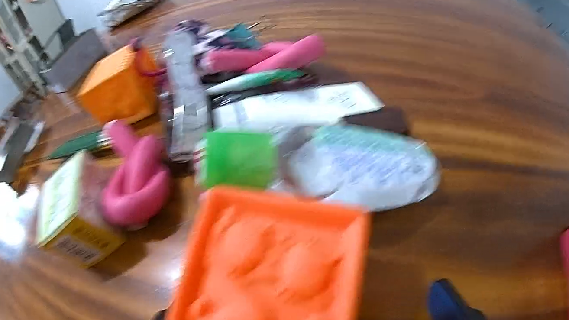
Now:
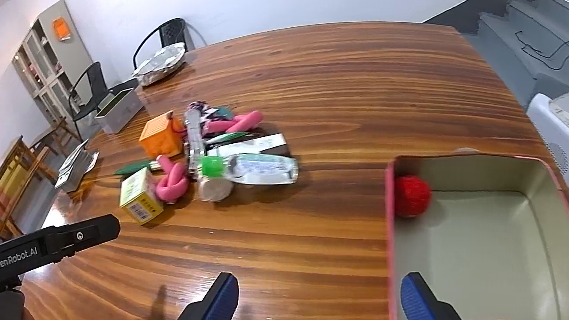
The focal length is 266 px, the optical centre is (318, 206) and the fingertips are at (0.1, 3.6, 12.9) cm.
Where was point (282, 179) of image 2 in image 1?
[417, 193]
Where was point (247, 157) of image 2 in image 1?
[335, 138]
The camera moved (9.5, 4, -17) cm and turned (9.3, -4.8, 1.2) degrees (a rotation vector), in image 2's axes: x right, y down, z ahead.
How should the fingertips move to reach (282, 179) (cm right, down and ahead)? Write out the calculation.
Same point in image 1: (417, 193)
Lens distortion: small
With the camera's turn undone = (417, 193) rotated by (-9.3, 4.8, -1.2) degrees = (444, 234)
Disparity in x = 444 − 282 = 162 px
Pixels from centre = 444 − 318 = 126 px
Depth = (focal length × move right − pixels from centre × move ahead) / disparity = (266 × 9.5 − 126 × (-17)) / 162 = (2527 − (-2142)) / 162 = 4669 / 162 = 28.8 cm
Right of the camera = (x − centre x) × depth / focal length = (282 − 318) × 28.8 / 266 = -3.9 cm
Down from the camera = (y − centre y) × depth / focal length = (179 − 206) × 28.8 / 266 = -2.9 cm
Offset = (right, down, depth) − fingertips = (-3.9, -2.9, 28.8) − (0.1, 3.6, 12.9) = (-4.0, -6.5, 15.9) cm
Would the fingertips close on that exact spot? no
